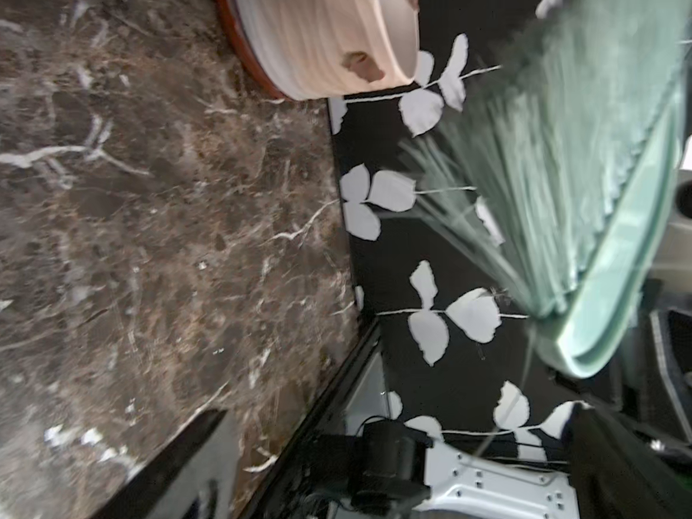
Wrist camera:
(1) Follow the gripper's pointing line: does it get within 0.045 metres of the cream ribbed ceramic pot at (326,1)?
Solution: Nope
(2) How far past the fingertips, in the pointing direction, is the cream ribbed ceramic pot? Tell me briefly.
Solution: That'd be 0.349 metres.
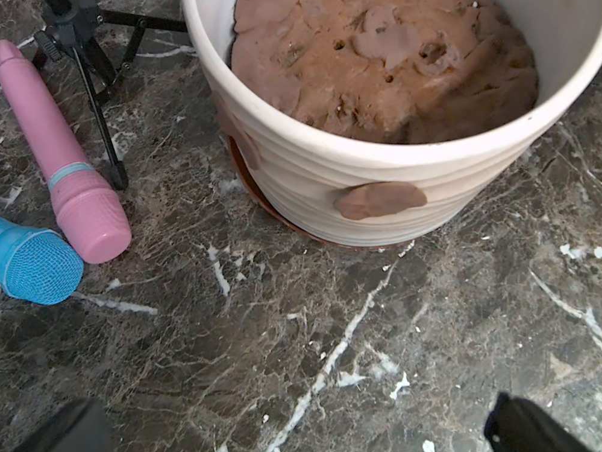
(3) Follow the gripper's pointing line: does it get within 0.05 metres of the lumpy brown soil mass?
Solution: Nope
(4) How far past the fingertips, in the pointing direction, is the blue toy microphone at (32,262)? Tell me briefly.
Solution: That'd be 0.168 metres.
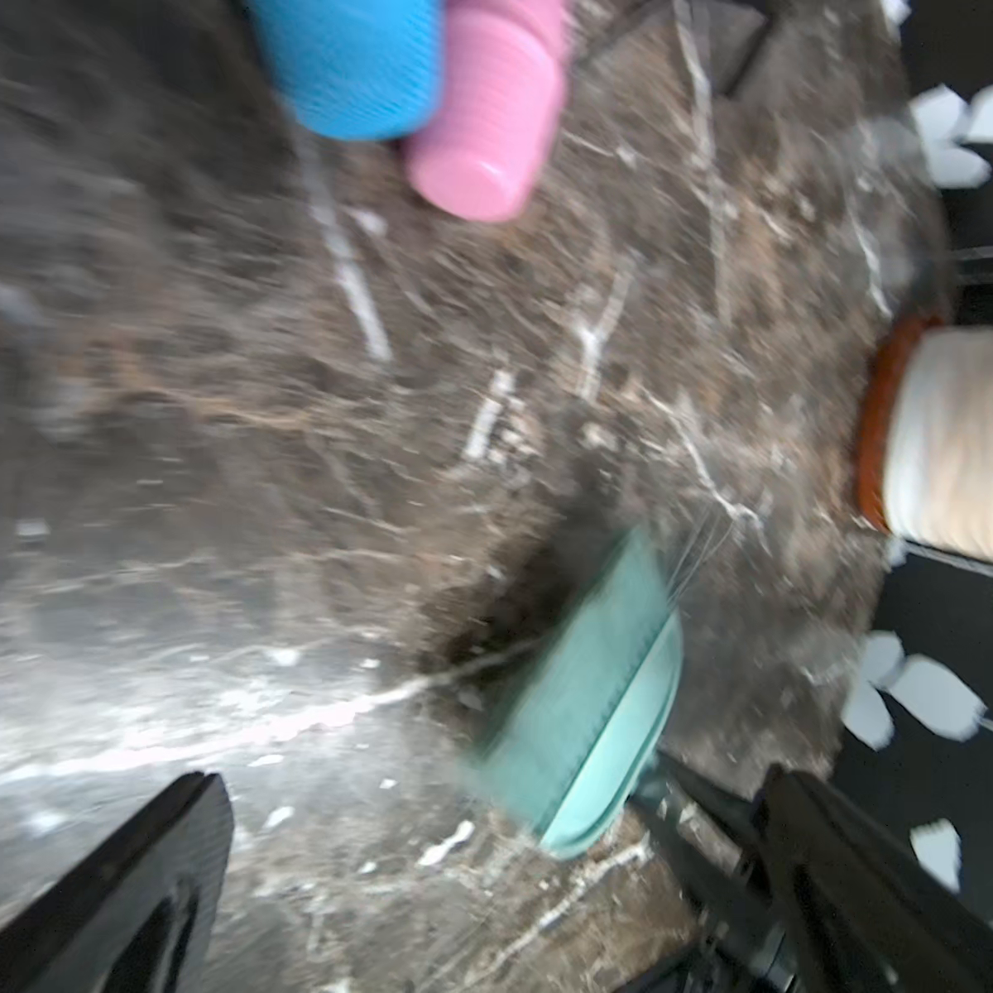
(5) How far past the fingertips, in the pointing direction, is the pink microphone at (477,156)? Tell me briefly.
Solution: That'd be 0.122 metres.
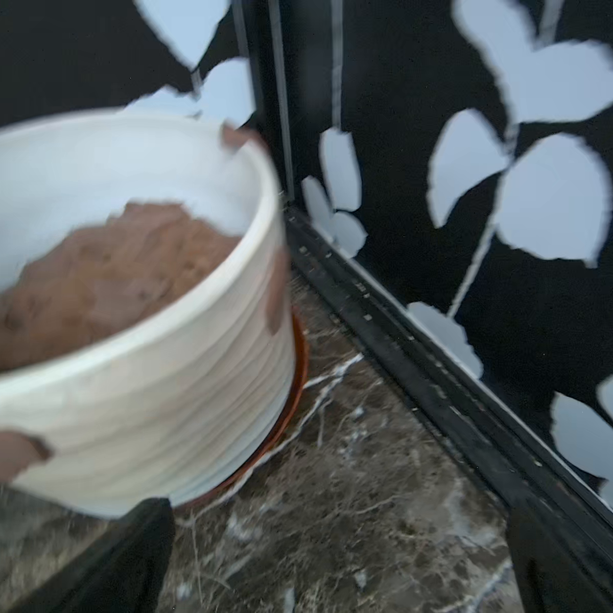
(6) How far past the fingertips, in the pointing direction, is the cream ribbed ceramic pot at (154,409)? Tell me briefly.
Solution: That'd be 0.044 metres.
